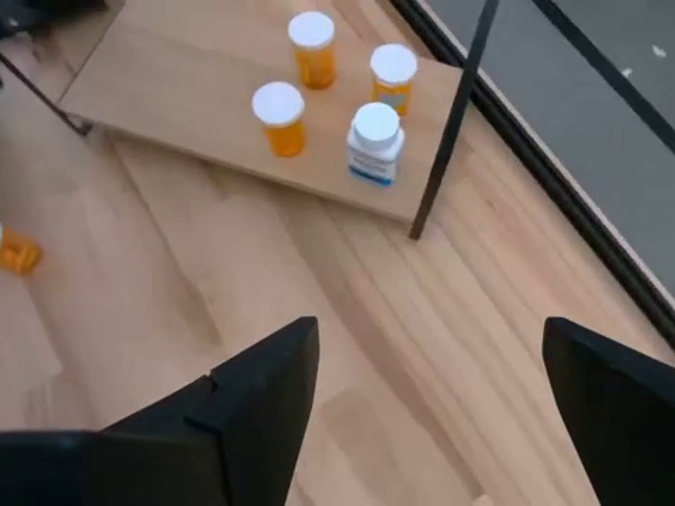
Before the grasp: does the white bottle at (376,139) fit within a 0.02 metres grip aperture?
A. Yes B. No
B

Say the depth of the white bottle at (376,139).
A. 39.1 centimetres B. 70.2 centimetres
A

